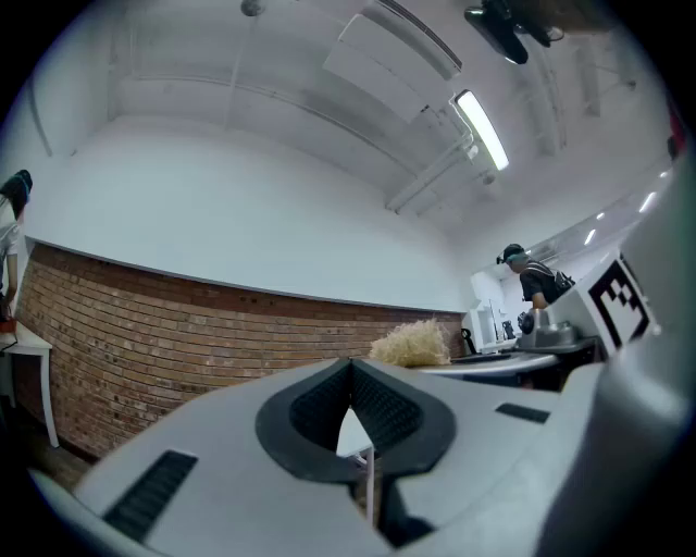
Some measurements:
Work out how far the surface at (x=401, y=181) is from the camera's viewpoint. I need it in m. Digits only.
2.20
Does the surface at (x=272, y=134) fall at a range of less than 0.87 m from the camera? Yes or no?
No
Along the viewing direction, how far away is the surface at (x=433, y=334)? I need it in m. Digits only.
0.12
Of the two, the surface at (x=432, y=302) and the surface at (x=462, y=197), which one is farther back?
surface at (x=462, y=197)
